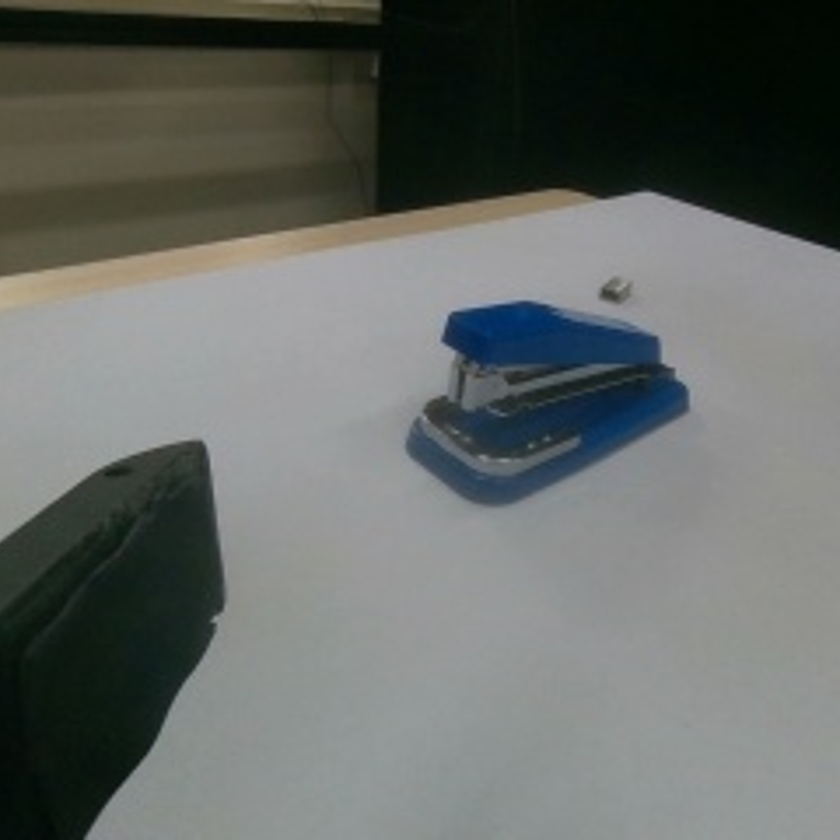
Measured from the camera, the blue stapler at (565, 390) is 31.1 cm away.
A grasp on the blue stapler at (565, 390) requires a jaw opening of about 7.2 cm.
